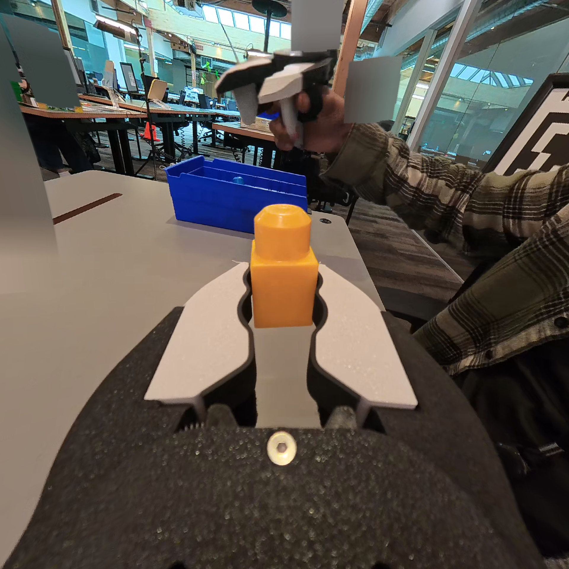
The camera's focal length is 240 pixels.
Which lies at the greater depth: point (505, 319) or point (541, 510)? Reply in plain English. Point (505, 319) is farther.
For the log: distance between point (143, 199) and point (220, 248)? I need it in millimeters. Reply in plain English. About 290 mm, straight-line.
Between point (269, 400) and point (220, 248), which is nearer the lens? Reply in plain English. The closer one is point (269, 400).
